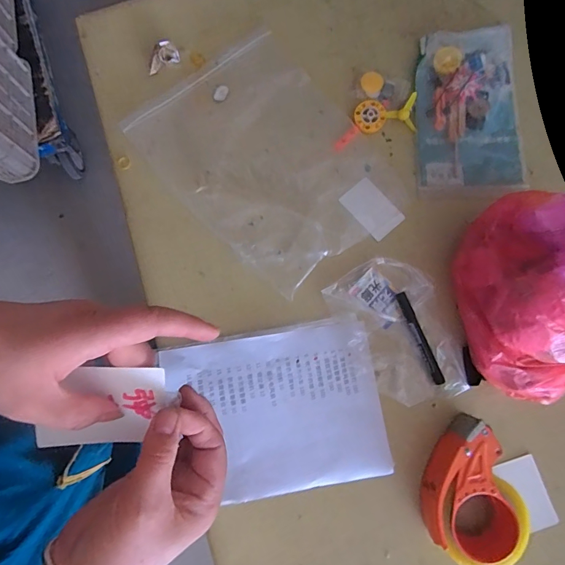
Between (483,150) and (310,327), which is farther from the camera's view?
(483,150)

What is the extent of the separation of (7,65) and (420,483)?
1482mm

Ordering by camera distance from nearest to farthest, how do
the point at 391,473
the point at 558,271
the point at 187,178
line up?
the point at 558,271, the point at 391,473, the point at 187,178

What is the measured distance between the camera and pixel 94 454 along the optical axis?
45.4 centimetres

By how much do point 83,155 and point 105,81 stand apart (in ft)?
3.032

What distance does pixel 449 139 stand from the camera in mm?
621

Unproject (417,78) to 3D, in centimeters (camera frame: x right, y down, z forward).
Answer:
(22.1, -33.3, 63.4)

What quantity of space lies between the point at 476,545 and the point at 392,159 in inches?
21.27

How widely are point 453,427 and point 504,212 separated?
29.6cm

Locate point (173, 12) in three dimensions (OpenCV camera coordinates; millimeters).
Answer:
(-188, -465, 666)

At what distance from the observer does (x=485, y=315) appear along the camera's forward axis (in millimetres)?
491

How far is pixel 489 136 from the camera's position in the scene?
62.3 cm

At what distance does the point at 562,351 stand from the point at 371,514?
12.58 inches

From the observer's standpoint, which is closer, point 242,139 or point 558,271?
point 558,271

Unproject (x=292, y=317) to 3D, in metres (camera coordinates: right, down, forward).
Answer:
(0.014, 0.050, 0.560)

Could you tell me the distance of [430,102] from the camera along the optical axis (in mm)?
627

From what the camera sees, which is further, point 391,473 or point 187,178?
point 187,178

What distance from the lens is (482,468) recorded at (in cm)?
47.3

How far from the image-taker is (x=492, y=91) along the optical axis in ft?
2.061

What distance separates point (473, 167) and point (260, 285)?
0.386m

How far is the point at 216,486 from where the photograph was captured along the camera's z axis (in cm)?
26.9

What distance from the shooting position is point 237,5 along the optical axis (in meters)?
0.661

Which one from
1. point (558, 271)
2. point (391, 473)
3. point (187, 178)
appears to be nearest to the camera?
point (558, 271)
